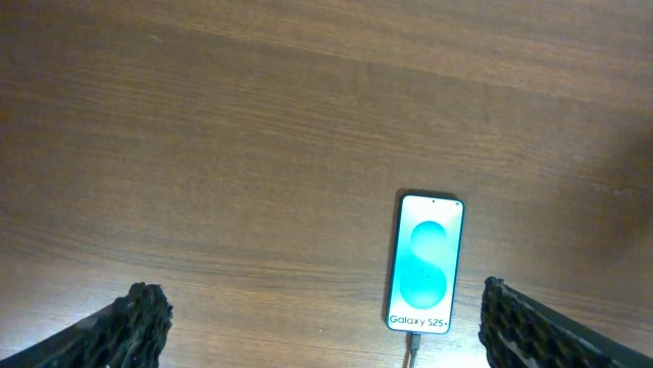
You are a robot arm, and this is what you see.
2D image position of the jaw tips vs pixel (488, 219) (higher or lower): lower
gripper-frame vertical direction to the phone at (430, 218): down
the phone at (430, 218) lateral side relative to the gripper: right
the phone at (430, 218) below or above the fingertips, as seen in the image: above
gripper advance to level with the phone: 25.5 centimeters
